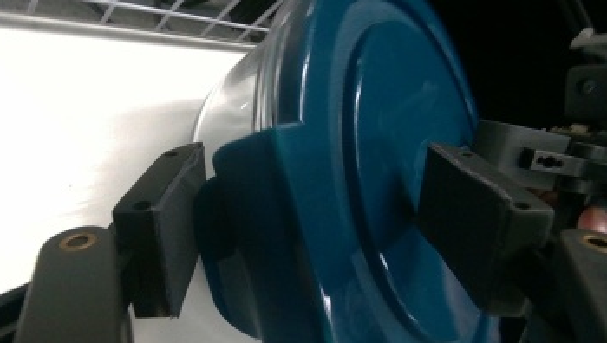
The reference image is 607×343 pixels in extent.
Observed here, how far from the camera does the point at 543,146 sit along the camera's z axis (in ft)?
0.503

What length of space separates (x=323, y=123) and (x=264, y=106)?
1.5cm

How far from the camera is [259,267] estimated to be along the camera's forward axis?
0.281 ft

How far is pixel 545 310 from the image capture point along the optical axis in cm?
6.9

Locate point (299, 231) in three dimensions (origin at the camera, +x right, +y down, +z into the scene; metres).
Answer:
(-0.001, 0.013, 0.080)

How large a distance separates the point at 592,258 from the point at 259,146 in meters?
0.064

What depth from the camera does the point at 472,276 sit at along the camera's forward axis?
0.086 m

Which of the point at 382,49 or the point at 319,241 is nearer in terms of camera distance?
the point at 319,241

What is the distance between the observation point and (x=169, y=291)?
0.245 ft

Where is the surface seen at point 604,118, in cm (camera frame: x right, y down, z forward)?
(16.4, -2.9, 21.1)

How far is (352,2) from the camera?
0.393ft

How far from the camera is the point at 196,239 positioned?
93 mm

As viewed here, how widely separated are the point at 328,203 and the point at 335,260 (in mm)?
14

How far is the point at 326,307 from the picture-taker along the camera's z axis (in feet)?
0.277

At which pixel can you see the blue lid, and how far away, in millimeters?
(382, 103), 124 millimeters

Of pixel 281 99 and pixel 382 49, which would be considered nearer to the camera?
pixel 281 99

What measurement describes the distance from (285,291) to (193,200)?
1.25 inches

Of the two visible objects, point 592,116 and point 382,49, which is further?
point 592,116
